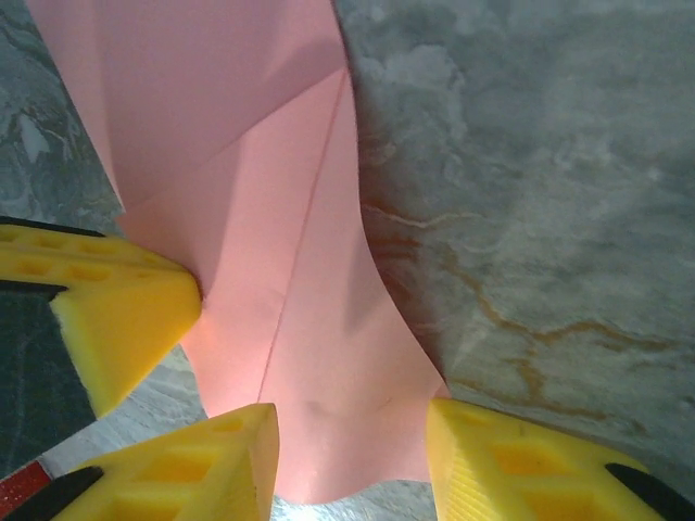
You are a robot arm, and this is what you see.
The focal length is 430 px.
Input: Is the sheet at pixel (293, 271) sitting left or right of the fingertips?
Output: left
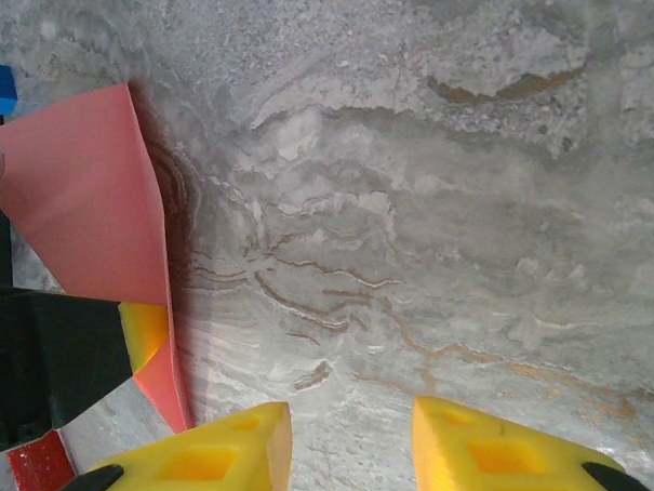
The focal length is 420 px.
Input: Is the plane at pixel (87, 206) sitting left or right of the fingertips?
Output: left
